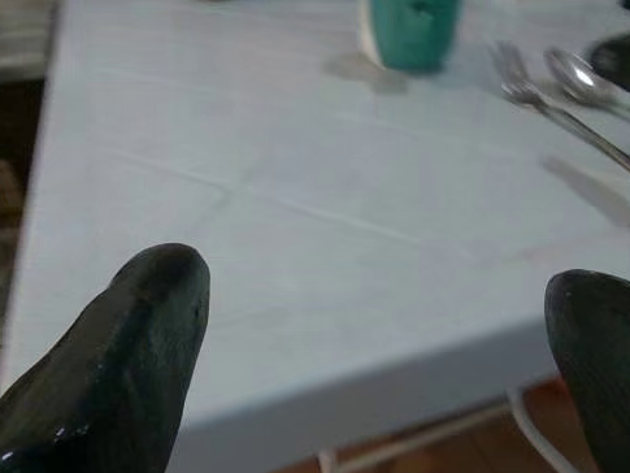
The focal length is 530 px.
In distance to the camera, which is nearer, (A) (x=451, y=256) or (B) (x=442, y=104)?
(A) (x=451, y=256)

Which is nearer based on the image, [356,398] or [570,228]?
[356,398]

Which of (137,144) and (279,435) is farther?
(137,144)

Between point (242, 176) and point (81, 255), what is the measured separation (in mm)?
91

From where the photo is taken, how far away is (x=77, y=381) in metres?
0.062

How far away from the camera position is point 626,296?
3.17 inches

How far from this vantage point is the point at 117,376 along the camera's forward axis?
2.53 inches

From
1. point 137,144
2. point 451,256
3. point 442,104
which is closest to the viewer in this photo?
point 451,256

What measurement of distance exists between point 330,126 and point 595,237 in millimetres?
171

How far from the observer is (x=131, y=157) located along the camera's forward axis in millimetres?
304

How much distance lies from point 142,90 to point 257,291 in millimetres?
259

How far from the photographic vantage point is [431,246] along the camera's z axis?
229 mm

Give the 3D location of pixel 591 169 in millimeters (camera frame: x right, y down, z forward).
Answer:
(153, -37, 284)

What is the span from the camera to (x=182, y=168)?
29.2cm

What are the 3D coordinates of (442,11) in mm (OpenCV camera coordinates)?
(91, -161, 374)

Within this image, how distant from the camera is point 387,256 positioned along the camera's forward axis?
0.223m

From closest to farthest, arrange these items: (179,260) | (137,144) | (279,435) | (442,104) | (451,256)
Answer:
(179,260) → (279,435) → (451,256) → (137,144) → (442,104)

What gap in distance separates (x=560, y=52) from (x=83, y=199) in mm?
347

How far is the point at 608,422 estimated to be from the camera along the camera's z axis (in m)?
0.076

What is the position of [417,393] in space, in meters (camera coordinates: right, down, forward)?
(0.036, 0.055, 0.183)

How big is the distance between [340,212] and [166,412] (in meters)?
0.179

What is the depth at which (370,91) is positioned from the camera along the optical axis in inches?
15.24
